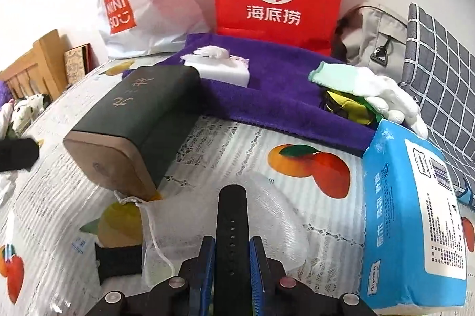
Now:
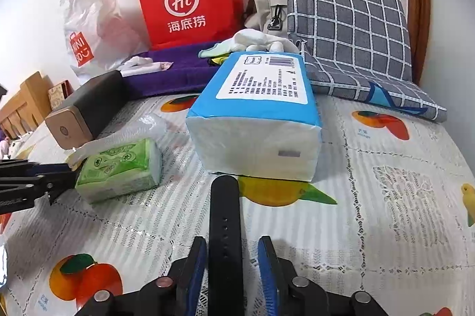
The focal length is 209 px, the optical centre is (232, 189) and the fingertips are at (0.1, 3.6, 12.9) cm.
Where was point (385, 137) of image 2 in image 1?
[464, 250]
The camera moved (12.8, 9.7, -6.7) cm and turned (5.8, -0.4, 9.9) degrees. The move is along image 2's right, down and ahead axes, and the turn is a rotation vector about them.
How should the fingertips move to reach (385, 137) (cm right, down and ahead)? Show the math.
In image 1: (464, 250)
Lens distortion: too large to triangulate
Depth by eye ≈ 18.2 cm
Right of the camera ≈ 17.2 cm
Down from the camera ≈ -5.9 cm
From the fingertips = (right, down, depth) − fingertips = (17.2, -5.9, 18.2) − (0.1, 3.6, 12.9) = (17.1, -9.5, 5.3) cm
Between the fingers? no
